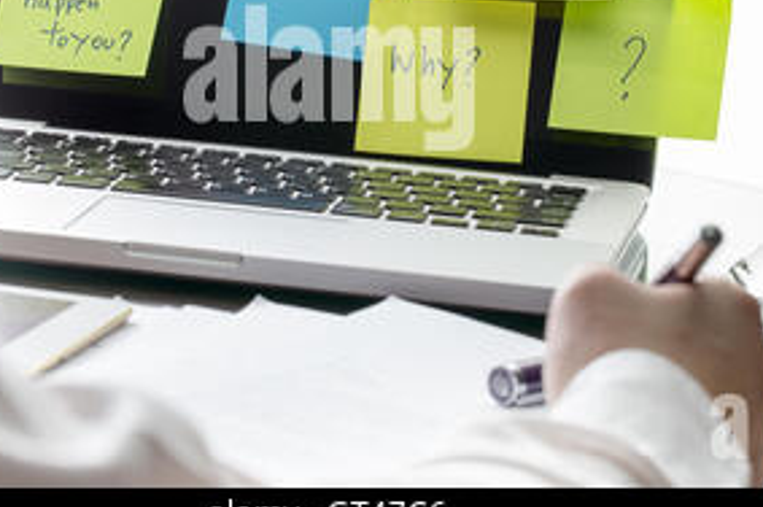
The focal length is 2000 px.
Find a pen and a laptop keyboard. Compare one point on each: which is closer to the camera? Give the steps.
Pen: pixel (532, 373), depth ≈ 71.0 cm
Laptop keyboard: pixel (265, 179), depth ≈ 88.4 cm
Compare the depths: 71.0 < 88.4
Closer: pen
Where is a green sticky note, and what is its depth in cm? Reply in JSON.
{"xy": [82, 1], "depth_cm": 96.5}
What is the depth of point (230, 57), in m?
0.95
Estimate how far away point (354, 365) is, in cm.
73.6
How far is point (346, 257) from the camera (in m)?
0.80
